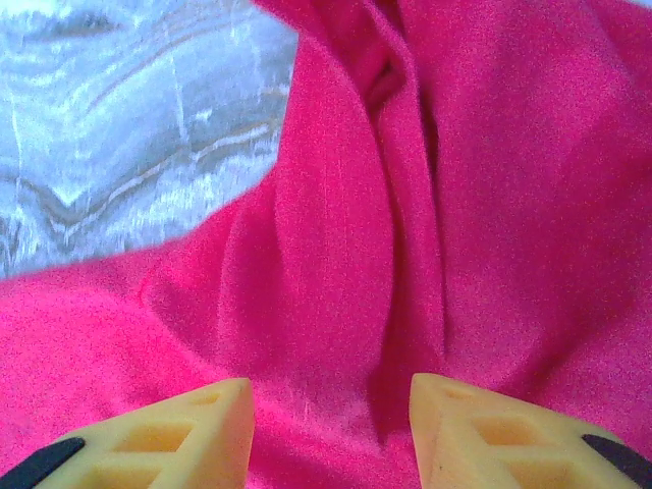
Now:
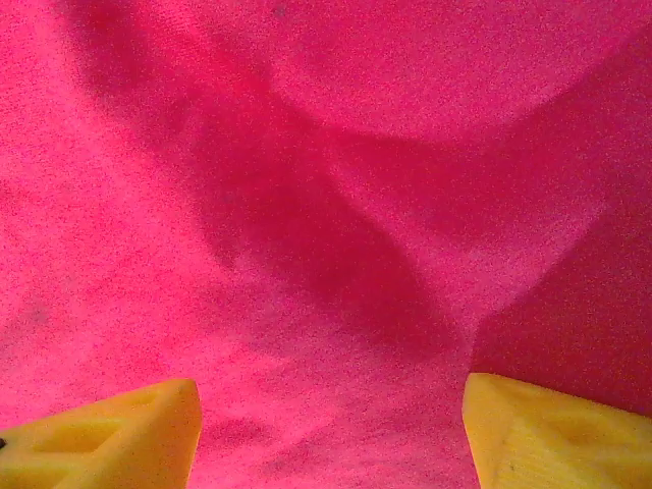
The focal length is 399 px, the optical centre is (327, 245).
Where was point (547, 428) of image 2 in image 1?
on the gripper
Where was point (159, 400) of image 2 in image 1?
on the gripper
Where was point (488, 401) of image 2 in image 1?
on the gripper
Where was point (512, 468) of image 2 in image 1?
on the gripper
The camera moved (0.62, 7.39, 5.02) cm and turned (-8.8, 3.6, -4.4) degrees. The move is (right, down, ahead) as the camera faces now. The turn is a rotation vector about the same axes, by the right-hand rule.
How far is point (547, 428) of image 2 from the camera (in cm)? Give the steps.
In image 1: it moves with the camera, so can't triangulate
Estimated depth ≈ 6.6 cm
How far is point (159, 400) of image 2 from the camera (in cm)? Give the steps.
In image 1: it moves with the camera, so can't triangulate
Estimated depth ≈ 7.9 cm
